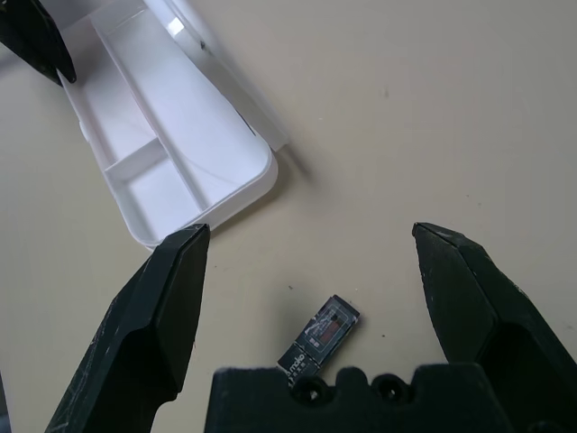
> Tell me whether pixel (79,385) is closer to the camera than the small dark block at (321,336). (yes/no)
yes
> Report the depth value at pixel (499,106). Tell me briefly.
The depth is 20.3 centimetres.
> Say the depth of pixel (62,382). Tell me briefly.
It's about 16.8 centimetres away.
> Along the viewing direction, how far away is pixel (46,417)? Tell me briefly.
I'd say 16.2 centimetres.
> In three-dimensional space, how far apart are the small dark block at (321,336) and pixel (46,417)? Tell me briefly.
Straight line: 13.2 centimetres.
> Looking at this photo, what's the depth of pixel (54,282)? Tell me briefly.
Roughly 19.1 centimetres from the viewpoint.
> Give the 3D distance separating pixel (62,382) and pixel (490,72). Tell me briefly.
Straight line: 28.9 centimetres.
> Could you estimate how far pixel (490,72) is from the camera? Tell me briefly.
It's roughly 21.3 centimetres from the lens.
